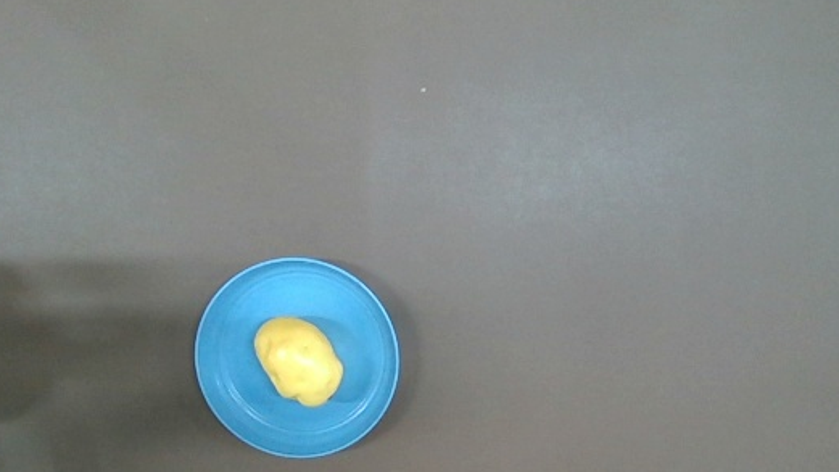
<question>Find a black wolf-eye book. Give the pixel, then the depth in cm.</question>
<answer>This photo doesn't show any black wolf-eye book.</answer>
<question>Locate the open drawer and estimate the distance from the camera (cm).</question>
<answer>I can't find the open drawer in this picture.</answer>
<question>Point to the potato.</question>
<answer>[298, 358]</answer>
